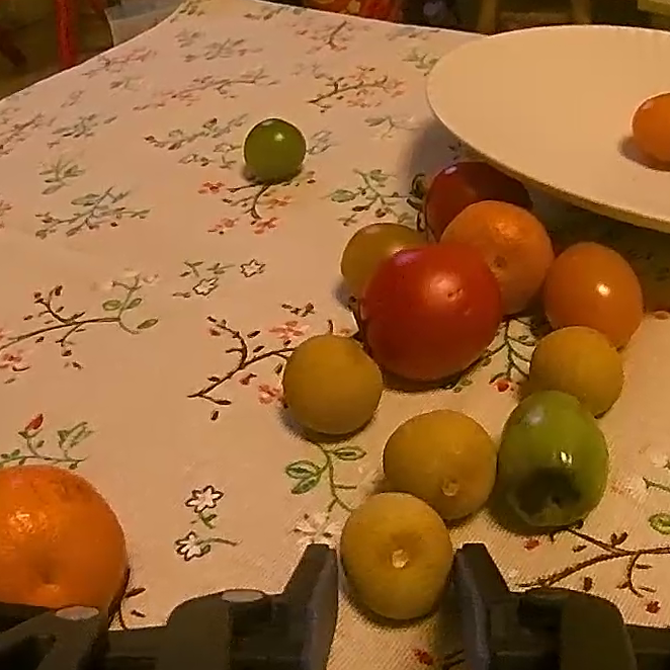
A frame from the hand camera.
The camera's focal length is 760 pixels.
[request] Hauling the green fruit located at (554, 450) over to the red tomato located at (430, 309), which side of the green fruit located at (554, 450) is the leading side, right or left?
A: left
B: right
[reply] A
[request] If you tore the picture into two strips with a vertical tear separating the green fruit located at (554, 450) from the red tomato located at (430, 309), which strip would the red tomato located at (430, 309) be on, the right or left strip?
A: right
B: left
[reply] B
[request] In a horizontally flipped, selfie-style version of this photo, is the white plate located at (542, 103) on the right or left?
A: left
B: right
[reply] A
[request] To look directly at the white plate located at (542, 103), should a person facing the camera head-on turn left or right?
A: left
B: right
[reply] A
